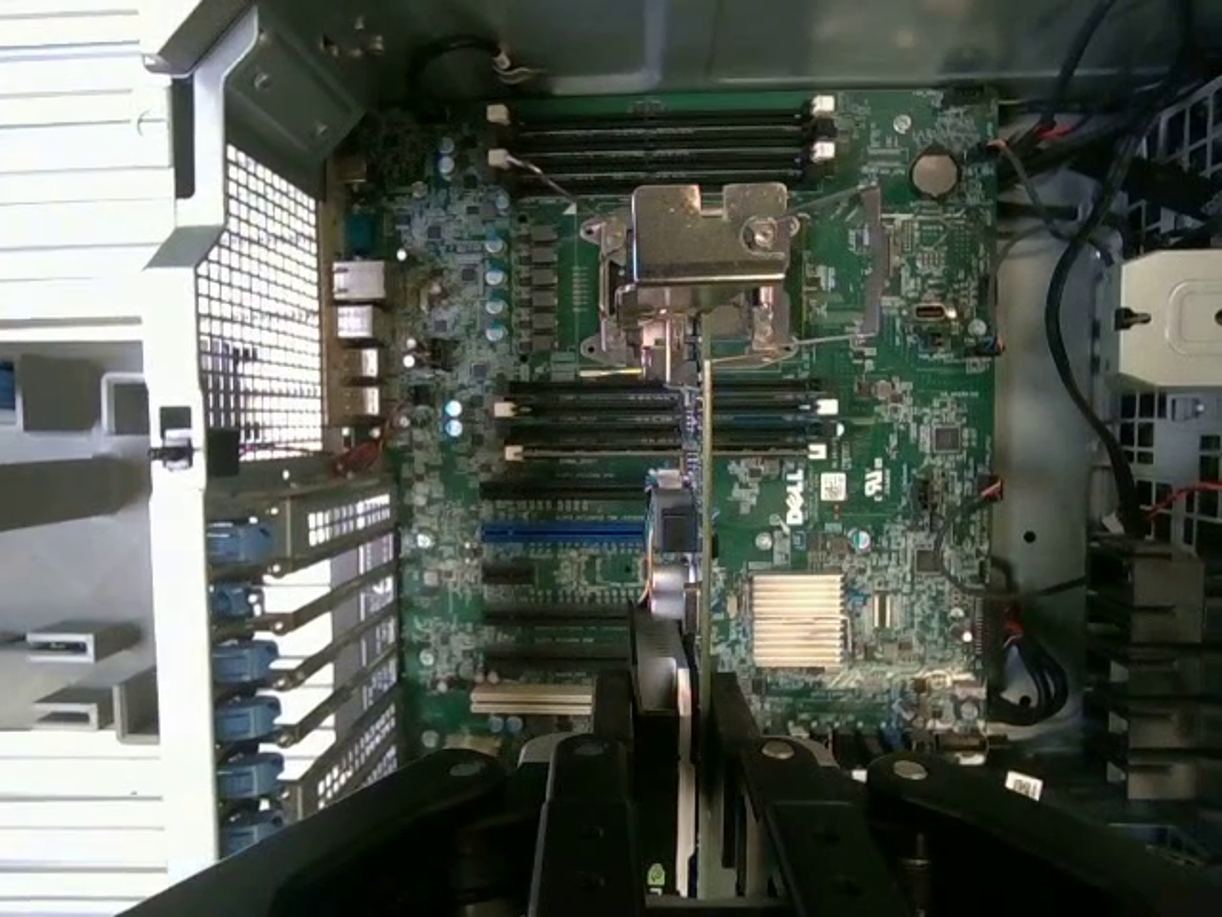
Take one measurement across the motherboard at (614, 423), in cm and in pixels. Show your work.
True size ≈ 28.9 cm
Edge pixels: (374, 431), (991, 412)
Size in pixels = √((991 - 374)² + (431 - 412)²) = 617 px
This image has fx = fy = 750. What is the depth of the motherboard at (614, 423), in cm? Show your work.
Distance from the camera = focal length · true size / size in pixels = 750 · 28.9 / 617 = 35.1 cm
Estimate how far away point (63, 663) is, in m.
0.388
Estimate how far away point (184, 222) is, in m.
0.230
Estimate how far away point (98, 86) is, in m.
0.387
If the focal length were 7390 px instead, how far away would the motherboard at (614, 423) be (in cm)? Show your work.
Distance from the camera = focal length · true size / size in pixels = 7390 · 28.9 / 617 = 346.1 cm
